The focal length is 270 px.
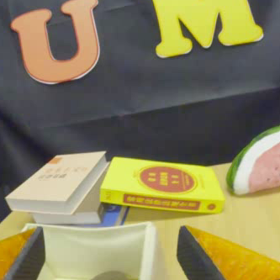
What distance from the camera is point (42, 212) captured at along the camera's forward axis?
53.2 cm

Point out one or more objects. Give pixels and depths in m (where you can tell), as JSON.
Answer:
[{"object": "yellow book", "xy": [163, 184], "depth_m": 0.592}, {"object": "white fabric storage box", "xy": [138, 258]}]

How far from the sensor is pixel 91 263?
360 millimetres

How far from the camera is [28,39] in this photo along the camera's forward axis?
0.849m

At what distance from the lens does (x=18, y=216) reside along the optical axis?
649 millimetres

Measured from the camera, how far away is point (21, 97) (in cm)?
91.5

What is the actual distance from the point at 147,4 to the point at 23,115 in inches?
24.77

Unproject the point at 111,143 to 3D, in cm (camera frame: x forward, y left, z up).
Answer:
(93.2, 9.8, -1.4)

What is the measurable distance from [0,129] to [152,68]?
0.651 m

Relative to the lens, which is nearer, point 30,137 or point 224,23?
point 224,23

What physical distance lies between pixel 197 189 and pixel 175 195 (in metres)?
0.059

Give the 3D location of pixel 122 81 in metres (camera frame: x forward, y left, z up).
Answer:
(0.861, 0.056, 0.218)

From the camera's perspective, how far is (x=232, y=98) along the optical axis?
0.825 m

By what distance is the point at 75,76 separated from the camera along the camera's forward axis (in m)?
0.876

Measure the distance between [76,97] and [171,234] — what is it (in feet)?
2.014

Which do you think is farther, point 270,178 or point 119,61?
point 119,61

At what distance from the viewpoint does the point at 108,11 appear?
31.10 inches

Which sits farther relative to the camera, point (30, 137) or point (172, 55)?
point (30, 137)
